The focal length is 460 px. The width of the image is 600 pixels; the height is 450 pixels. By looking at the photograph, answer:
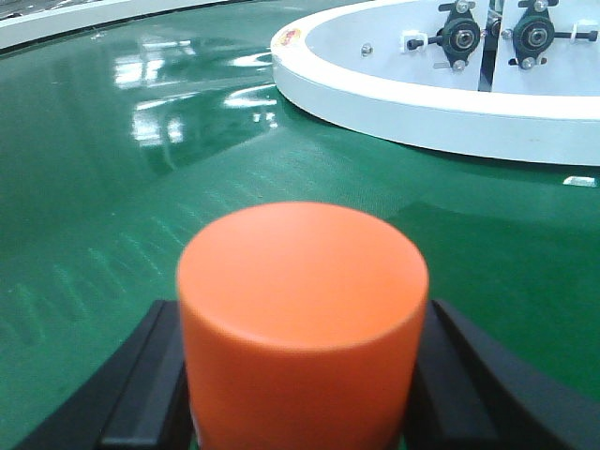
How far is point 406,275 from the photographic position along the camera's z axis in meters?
0.081

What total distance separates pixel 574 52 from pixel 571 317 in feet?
2.396

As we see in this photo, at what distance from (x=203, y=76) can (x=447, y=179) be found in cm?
39.4

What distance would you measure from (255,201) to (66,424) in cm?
26.8

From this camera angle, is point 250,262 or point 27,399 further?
point 27,399

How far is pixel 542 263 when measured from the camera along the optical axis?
0.260m

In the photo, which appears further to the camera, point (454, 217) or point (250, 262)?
point (454, 217)

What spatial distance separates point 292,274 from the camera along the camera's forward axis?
0.262 feet

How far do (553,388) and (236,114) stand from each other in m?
0.454

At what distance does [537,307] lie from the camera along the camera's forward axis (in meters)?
0.235

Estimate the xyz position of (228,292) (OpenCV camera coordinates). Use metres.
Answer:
(-0.012, 0.014, 0.078)

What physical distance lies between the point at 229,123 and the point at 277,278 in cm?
41.6

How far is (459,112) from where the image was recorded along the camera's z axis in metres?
0.336

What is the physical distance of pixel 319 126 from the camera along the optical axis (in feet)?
1.442

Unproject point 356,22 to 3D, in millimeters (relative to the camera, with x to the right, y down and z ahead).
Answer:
(91, -303, 749)

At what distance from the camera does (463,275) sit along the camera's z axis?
0.255m

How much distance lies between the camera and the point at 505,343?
217 mm

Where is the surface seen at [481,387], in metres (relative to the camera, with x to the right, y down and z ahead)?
(0.033, 0.032, 0.084)

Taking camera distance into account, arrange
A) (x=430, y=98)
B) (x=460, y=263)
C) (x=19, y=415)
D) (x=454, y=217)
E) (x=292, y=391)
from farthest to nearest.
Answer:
(x=430, y=98), (x=454, y=217), (x=460, y=263), (x=19, y=415), (x=292, y=391)

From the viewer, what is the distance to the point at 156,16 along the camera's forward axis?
3.213ft

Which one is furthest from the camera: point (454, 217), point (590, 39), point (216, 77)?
point (590, 39)

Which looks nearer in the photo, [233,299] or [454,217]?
[233,299]

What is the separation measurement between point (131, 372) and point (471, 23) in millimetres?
855
